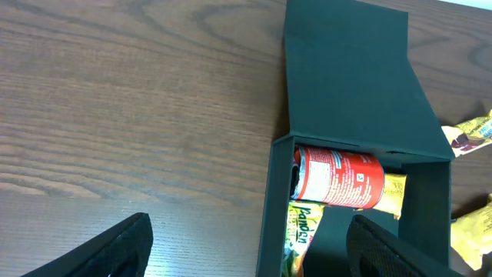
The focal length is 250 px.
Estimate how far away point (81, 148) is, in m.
0.30
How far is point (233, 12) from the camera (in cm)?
35.6
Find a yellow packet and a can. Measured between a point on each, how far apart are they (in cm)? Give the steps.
Yellow packet: pixel (469, 135), depth ≈ 36.5 cm
Can: pixel (339, 180), depth ≈ 27.2 cm
Offset across the image ≈ 23.3 cm
Depth offset = 36.5 - 27.2 = 9.3 cm
Straight-line distance = √(offset across the image² + depth offset²) = √(23.3² + 9.3²) = 25.1 cm
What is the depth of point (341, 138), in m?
0.27
